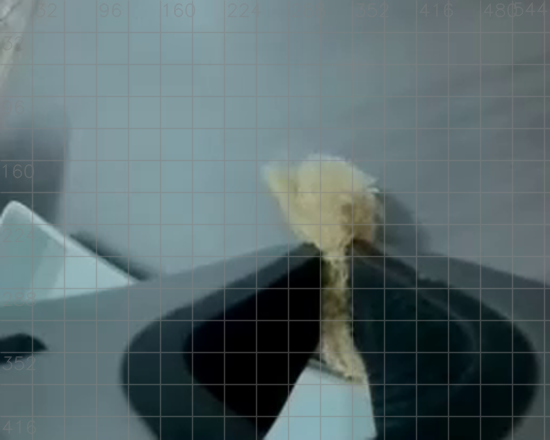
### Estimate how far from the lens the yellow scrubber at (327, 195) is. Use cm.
11.8 cm.

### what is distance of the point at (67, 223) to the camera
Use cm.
19.1 cm.

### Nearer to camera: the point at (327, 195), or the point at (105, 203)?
The point at (327, 195).

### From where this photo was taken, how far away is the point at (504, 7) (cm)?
14.3 cm.

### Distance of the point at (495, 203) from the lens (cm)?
13.2 cm.

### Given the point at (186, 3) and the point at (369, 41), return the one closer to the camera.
The point at (369, 41).

